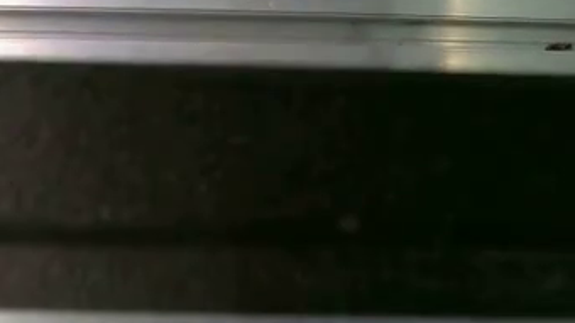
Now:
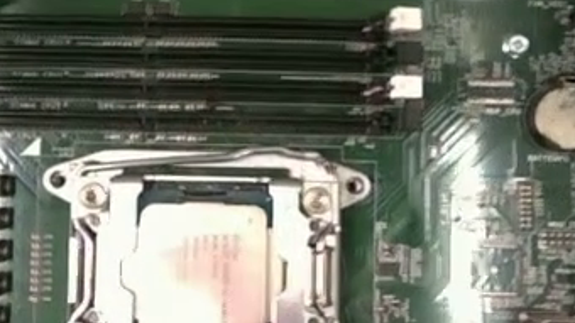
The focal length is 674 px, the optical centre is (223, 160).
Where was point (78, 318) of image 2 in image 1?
out of view
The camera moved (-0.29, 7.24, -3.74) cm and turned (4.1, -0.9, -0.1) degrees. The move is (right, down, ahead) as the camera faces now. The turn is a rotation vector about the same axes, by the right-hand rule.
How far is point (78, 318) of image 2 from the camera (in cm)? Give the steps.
Match in image 1: out of view, so can't triangulate
Depth by eye ≈ 20.7 cm
